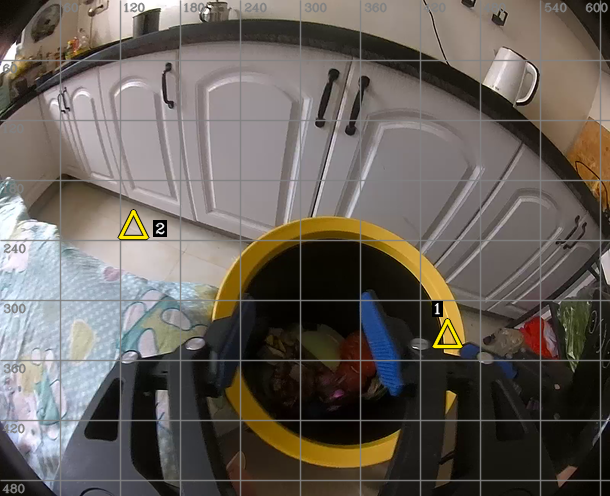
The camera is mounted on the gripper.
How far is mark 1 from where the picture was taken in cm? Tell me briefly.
The depth is 22.7 cm.
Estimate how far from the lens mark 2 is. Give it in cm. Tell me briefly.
84.0 cm, roughly.
